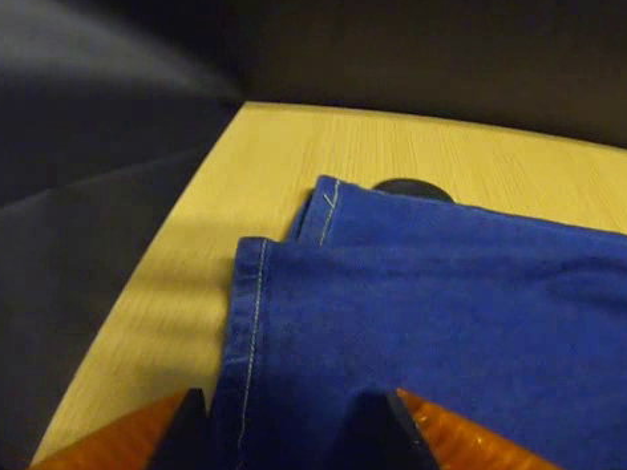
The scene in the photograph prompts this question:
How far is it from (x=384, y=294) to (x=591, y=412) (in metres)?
0.11

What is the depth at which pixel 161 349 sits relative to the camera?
0.16 meters

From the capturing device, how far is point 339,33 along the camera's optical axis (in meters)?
0.26

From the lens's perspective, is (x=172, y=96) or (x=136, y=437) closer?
(x=136, y=437)

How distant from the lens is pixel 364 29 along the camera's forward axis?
252 millimetres

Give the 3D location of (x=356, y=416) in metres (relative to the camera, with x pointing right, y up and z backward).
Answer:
(0.016, -0.074, -0.141)

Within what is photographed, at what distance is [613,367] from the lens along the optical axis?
0.15 meters

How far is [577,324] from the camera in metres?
0.17

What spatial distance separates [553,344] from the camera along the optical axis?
0.16 meters

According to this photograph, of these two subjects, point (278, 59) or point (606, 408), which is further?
point (278, 59)

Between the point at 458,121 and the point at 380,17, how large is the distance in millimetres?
127

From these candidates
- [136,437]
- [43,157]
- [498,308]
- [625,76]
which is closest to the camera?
[136,437]

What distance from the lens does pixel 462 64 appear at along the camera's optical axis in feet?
0.87

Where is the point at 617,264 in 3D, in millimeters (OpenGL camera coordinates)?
(172, -20, -196)

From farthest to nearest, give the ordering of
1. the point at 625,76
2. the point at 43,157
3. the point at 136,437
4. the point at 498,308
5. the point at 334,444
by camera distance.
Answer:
the point at 43,157 > the point at 625,76 > the point at 498,308 > the point at 334,444 > the point at 136,437

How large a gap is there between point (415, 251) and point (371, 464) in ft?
0.38

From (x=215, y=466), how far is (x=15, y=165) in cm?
31.3

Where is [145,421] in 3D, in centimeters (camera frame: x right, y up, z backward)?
(-4.9, -6.3, -10.8)

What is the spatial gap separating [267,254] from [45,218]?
24.6 centimetres

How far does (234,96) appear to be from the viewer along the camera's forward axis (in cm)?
33.3

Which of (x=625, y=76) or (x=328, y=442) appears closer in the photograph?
(x=328, y=442)

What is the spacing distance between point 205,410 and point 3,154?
11.61 inches

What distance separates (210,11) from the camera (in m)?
0.24
